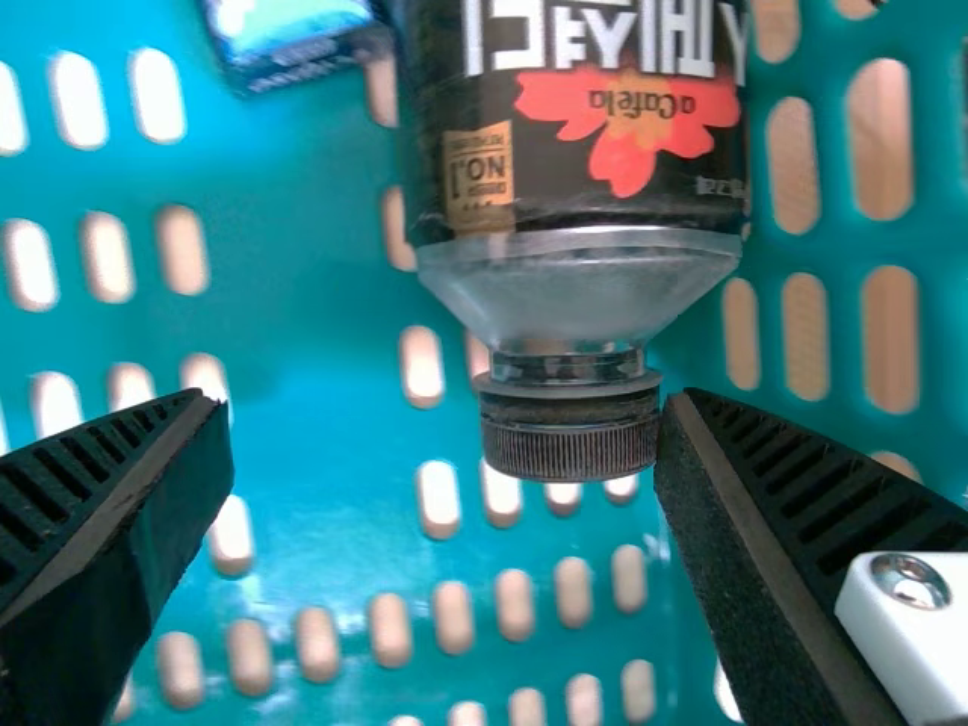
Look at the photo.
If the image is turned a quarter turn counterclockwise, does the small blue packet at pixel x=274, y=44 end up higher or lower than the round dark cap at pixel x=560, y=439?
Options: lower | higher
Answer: lower
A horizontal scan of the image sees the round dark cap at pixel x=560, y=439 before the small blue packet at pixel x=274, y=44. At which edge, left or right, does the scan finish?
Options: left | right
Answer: left
